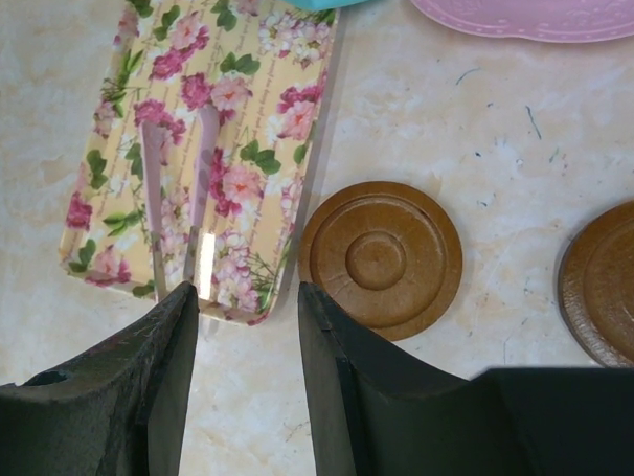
Seen from the camera, the round brown saucer at column 380, row 255 lies at a depth of 309 millimeters.
Relative to the end effector, the round brown saucer at column 380, row 255 falls on the right.
